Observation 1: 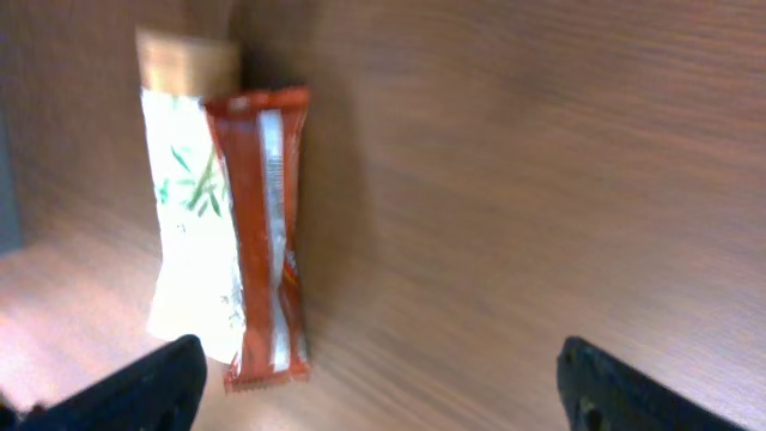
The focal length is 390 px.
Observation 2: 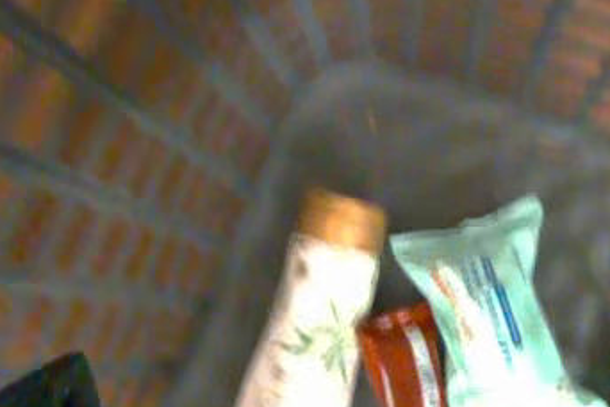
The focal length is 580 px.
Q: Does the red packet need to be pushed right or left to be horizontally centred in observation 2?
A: left
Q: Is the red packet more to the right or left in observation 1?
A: left
